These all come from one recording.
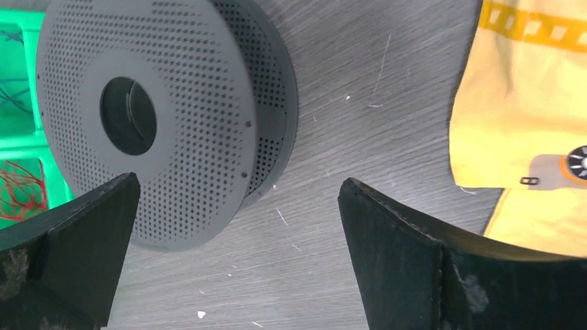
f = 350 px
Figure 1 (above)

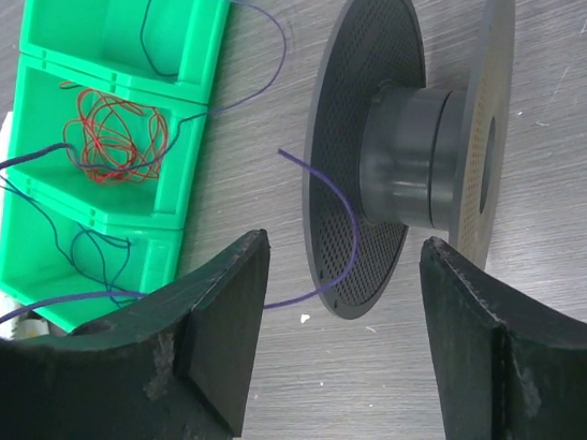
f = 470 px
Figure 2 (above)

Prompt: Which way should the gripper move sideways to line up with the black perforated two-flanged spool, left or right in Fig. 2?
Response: Right

